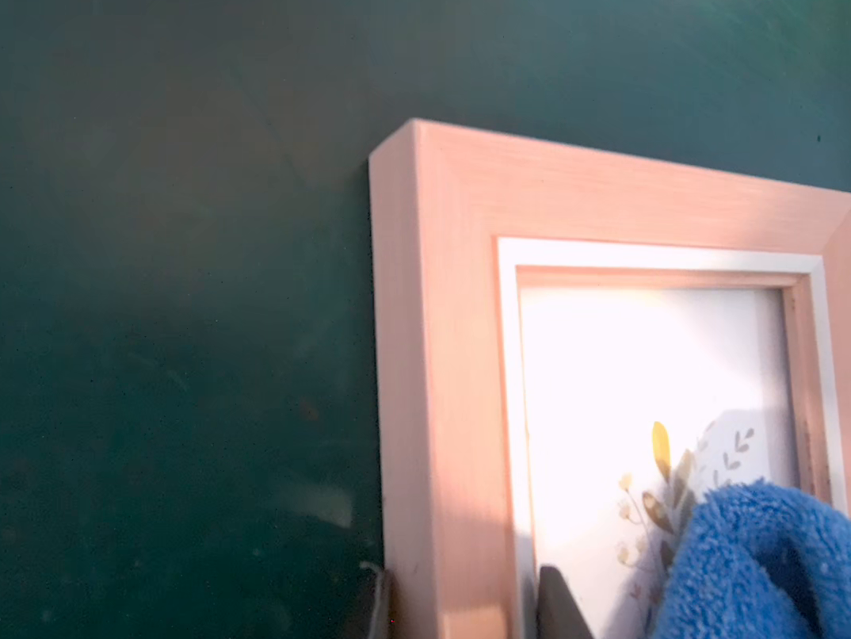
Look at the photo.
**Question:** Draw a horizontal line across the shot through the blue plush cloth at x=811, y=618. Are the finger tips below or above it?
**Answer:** Above

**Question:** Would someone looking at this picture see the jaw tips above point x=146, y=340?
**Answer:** No

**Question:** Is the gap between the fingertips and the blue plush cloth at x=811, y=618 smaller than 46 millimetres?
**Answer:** No

